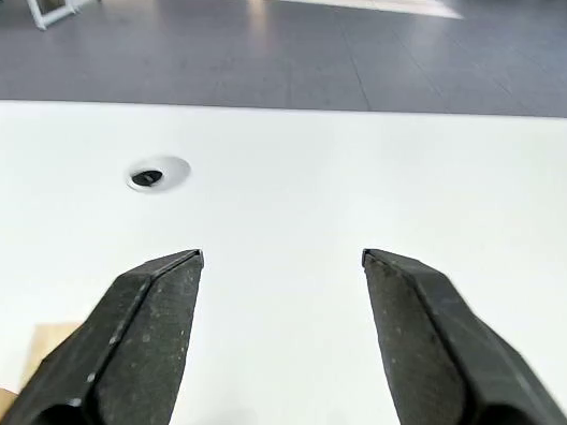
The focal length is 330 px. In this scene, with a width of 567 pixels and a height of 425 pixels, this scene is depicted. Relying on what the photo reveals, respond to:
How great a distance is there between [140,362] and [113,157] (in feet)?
1.043

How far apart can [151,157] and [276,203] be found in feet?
0.466

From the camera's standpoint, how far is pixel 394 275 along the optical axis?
2.99 inches

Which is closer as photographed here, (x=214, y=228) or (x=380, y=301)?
(x=380, y=301)

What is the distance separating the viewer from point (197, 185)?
0.995ft

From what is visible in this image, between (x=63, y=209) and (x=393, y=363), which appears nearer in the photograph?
(x=393, y=363)

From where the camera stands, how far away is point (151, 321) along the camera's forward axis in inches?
2.62

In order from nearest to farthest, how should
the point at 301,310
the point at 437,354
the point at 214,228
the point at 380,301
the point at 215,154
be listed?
the point at 437,354, the point at 380,301, the point at 301,310, the point at 214,228, the point at 215,154

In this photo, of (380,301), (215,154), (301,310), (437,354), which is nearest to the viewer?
(437,354)

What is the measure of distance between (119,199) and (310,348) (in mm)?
208

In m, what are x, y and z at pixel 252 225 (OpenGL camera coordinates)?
(-0.025, -0.011, -0.267)

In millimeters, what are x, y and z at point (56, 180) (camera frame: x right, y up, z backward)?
(-207, 28, -304)

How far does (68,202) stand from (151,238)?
0.299 ft

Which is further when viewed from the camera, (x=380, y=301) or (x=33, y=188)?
(x=33, y=188)

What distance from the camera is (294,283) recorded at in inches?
8.83

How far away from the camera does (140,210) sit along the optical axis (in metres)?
0.277

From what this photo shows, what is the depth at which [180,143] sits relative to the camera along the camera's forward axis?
35.2 cm

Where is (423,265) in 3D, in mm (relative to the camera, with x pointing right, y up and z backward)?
(34, -13, -77)

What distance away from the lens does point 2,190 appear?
29.2 cm

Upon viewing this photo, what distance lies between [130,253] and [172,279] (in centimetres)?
18.6

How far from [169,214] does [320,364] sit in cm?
17.3

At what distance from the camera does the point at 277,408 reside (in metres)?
0.161

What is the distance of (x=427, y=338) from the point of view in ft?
0.194
